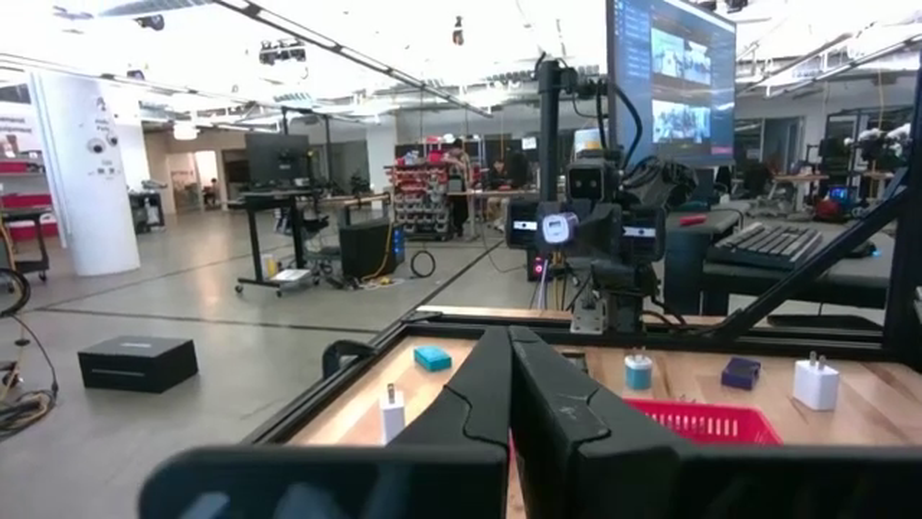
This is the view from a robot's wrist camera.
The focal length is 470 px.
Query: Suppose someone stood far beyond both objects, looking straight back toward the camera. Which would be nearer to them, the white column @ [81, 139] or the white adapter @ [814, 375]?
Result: the white column
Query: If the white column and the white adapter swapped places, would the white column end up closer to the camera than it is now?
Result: yes
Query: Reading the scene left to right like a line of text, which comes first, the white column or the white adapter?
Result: the white column
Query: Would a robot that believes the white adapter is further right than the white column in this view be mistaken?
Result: no
